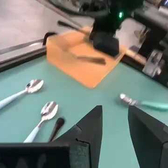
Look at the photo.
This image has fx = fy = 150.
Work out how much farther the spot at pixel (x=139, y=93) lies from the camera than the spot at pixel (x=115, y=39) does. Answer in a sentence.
The camera's distance to the spot at pixel (x=139, y=93) is greater than its distance to the spot at pixel (x=115, y=39) by 14.3 centimeters.
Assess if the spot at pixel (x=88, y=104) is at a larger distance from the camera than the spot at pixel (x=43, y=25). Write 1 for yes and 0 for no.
0
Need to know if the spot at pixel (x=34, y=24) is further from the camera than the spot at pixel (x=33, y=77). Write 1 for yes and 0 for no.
1
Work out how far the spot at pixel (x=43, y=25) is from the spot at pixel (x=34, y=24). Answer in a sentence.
The spot at pixel (x=43, y=25) and the spot at pixel (x=34, y=24) are 14.6 centimeters apart.
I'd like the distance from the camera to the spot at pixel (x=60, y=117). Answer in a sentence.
Judging by eye, the spot at pixel (x=60, y=117) is 32.7 centimeters from the camera.
